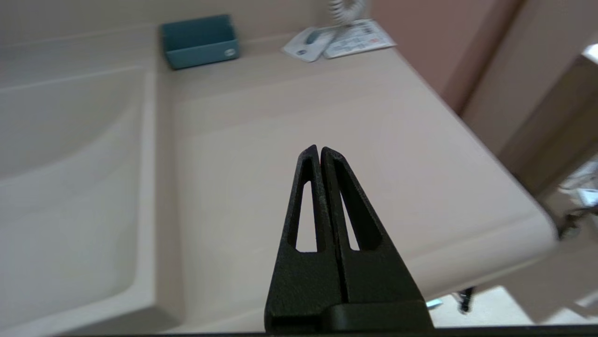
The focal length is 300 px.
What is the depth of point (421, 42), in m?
0.672
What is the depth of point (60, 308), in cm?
30.9
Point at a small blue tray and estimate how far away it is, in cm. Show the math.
Pixel: (200, 41)
Opposite edges: (196, 19), (203, 64)
Size in the image = √((203 - 196)² + (64 - 19)²) = 46 px
Real size ≈ 7.5 cm
Depth = focal length · real size / size in the image = 300 · 7.5 / 46 = 48.9 cm
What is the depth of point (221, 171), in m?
0.364
